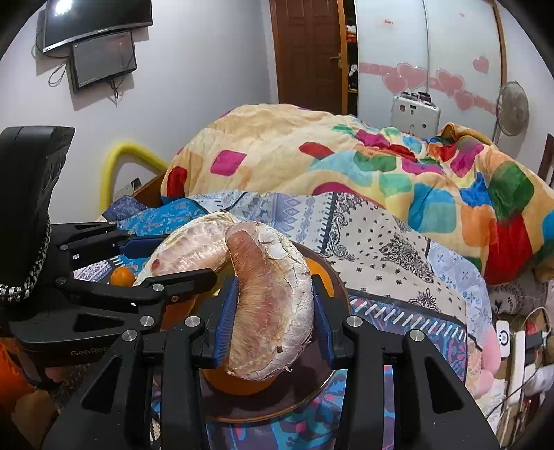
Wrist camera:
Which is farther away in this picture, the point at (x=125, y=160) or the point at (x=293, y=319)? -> the point at (x=125, y=160)
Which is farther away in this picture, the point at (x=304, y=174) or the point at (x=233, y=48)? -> the point at (x=233, y=48)
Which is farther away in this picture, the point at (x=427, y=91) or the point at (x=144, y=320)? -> the point at (x=427, y=91)
